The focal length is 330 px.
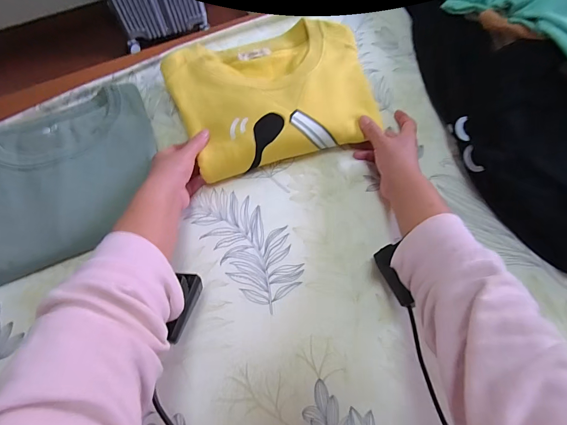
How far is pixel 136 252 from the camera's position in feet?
0.92

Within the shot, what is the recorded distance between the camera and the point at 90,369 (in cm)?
20.1

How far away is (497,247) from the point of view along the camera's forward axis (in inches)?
16.55

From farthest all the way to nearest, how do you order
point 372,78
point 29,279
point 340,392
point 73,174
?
1. point 372,78
2. point 73,174
3. point 29,279
4. point 340,392

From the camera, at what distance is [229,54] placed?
0.53 metres

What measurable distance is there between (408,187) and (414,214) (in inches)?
1.42

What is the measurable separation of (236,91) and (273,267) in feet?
0.85

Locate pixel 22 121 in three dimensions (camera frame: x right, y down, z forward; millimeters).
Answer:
(-419, -146, 524)

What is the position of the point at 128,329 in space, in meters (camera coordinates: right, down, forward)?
(-0.111, 0.084, 0.234)

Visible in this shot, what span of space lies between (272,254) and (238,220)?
0.07m

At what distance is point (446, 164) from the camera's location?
1.566 ft

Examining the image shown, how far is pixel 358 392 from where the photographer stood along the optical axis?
34.4 cm

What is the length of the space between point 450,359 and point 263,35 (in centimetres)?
59.2

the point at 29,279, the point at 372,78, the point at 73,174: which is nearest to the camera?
the point at 29,279

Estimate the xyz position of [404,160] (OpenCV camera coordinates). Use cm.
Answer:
(14.5, -6.2, 39.1)

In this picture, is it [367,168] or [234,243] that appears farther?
[367,168]

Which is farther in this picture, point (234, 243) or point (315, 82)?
point (315, 82)

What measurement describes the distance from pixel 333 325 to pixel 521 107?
36.2 cm

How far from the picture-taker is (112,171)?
1.474 ft

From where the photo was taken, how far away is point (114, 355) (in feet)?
0.71

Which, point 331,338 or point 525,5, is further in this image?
point 525,5

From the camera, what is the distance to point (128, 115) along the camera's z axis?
0.50 m

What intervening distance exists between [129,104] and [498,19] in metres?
0.57
